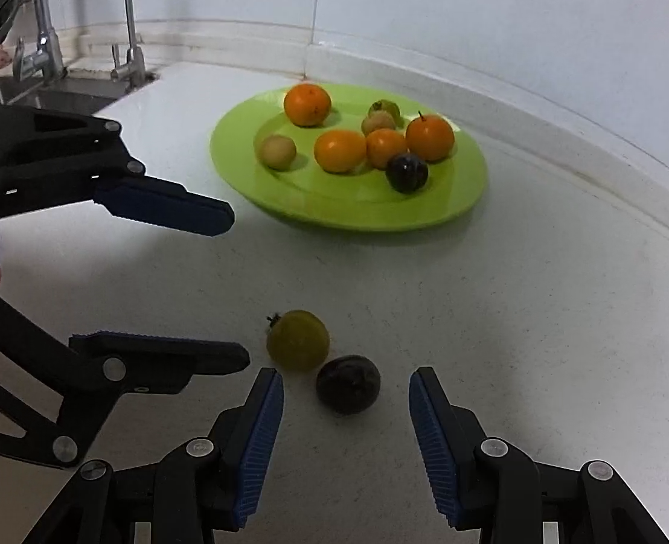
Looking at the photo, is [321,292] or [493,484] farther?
[321,292]

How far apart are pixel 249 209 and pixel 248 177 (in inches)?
0.86

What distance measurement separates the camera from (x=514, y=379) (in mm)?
177

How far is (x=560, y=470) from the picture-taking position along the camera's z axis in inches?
2.64

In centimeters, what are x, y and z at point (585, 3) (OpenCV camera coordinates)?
(23.5, -25.7, 22.2)

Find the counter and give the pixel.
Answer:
[552, 315]

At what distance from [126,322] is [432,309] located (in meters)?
0.169

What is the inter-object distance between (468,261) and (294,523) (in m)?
0.183

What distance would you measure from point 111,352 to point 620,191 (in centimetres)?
45.9

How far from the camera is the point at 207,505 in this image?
0.063 m

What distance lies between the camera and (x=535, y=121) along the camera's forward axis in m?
0.323

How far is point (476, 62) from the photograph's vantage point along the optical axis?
1.059 ft

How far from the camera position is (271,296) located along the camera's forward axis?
0.649 ft

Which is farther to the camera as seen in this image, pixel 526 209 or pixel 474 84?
pixel 474 84

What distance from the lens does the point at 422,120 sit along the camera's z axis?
272mm

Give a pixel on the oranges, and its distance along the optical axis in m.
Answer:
(339, 150), 0.249 m

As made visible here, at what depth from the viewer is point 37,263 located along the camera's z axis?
194mm

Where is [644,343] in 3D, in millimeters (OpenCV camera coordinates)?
(225, 52, 198)

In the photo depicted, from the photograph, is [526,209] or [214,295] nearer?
[214,295]
